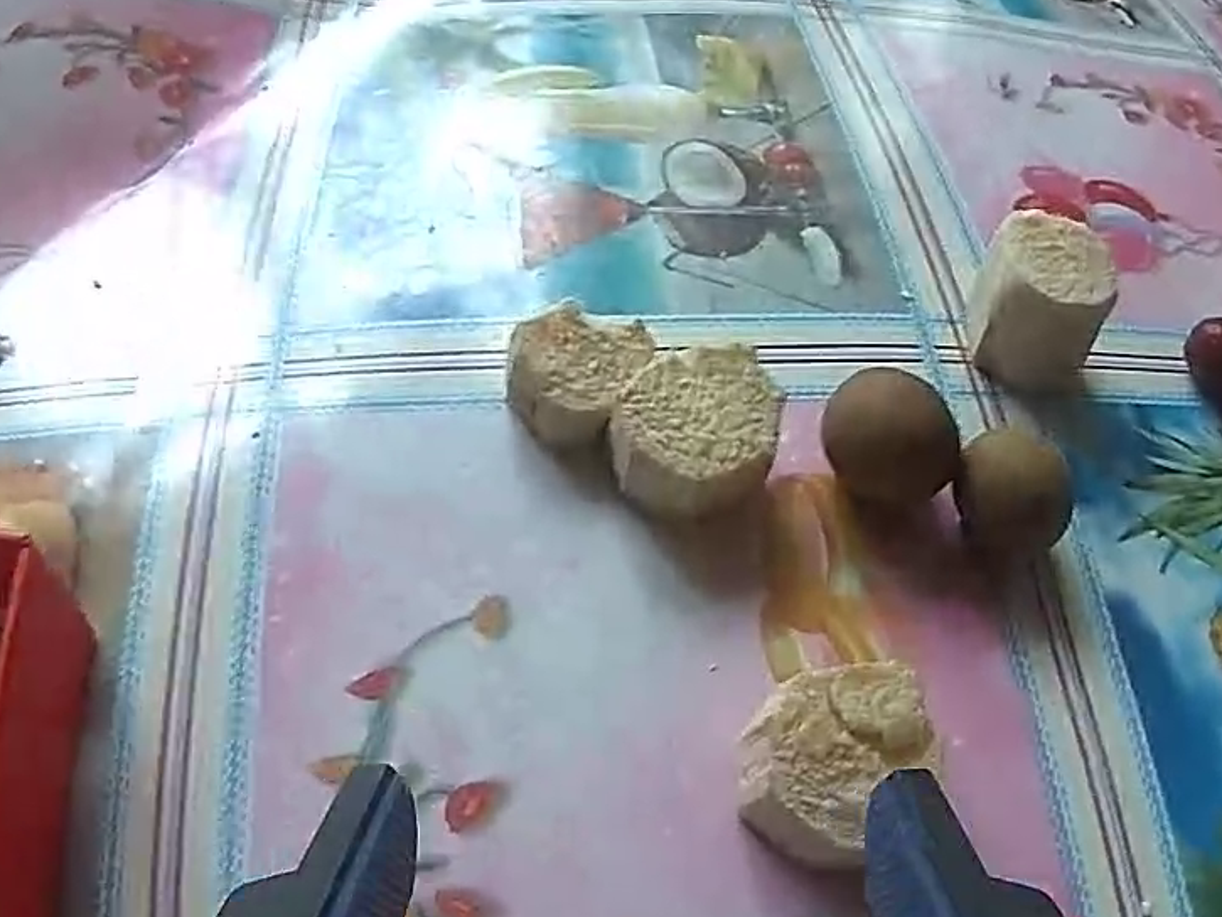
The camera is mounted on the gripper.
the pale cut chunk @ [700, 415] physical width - 2.8 centimetres
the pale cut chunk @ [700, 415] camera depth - 17.1 centimetres
